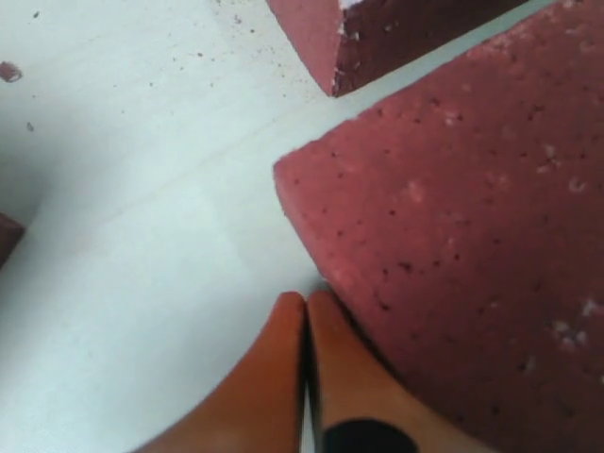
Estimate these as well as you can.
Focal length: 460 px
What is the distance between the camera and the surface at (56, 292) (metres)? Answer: Close to 0.13 metres.
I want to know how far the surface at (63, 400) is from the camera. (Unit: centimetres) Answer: Estimated at 13 centimetres.
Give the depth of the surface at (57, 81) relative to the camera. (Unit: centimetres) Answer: It's roughly 15 centimetres from the lens.
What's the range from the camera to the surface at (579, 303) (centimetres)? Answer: It's about 9 centimetres away.
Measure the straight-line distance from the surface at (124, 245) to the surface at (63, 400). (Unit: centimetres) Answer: Close to 4 centimetres.
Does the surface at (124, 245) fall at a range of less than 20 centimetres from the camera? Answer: yep
